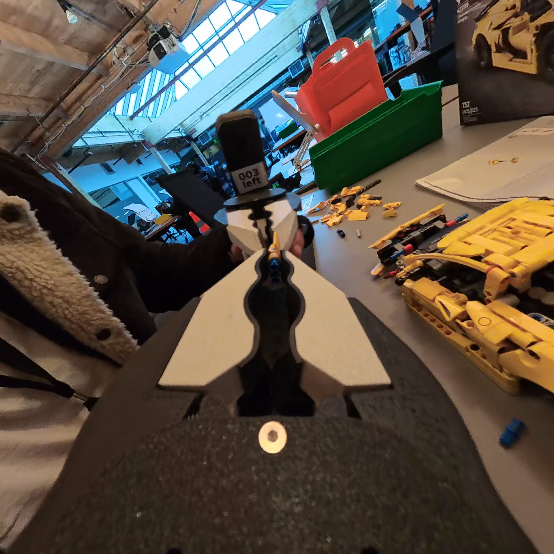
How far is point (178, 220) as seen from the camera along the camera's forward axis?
327.8cm

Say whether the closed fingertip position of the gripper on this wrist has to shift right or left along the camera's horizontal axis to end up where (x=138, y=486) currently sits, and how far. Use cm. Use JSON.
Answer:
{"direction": "left", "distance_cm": 2.5}

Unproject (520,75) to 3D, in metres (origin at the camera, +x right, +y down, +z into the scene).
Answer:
(0.379, -0.314, 0.362)

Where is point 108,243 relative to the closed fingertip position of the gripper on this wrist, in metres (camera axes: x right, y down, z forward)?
(-0.258, -0.036, 0.205)

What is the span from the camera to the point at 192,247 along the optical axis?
428 mm

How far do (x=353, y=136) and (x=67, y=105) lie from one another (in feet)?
19.595

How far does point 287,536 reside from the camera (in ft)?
0.124

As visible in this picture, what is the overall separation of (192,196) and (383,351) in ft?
4.237

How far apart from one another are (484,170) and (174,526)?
1.536 ft

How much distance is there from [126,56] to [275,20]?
129.41 inches

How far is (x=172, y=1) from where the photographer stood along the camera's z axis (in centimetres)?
358.7

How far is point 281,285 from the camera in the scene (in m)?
0.337

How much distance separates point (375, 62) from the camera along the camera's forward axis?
883 mm

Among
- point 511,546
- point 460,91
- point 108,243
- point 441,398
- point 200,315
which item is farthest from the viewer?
point 460,91

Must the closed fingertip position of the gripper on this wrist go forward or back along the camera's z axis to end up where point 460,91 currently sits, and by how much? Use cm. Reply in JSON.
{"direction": "forward", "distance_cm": 30.6}

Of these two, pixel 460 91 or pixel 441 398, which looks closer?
pixel 441 398

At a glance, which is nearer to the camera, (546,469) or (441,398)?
(441,398)

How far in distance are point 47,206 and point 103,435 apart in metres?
0.358

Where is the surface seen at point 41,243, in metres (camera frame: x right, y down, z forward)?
(-0.223, -0.032, 0.220)

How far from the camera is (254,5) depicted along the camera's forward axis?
4.768m

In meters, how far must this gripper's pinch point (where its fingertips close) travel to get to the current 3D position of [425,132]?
0.564

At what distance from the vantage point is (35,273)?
21.1 centimetres

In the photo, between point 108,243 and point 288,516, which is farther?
point 108,243

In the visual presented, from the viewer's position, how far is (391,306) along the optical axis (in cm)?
24.2

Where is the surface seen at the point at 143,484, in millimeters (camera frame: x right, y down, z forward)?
(-25, 38, 43)

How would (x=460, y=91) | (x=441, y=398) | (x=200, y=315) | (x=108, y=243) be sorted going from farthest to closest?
(x=460, y=91)
(x=108, y=243)
(x=200, y=315)
(x=441, y=398)

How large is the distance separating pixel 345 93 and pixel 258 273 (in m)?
1.125
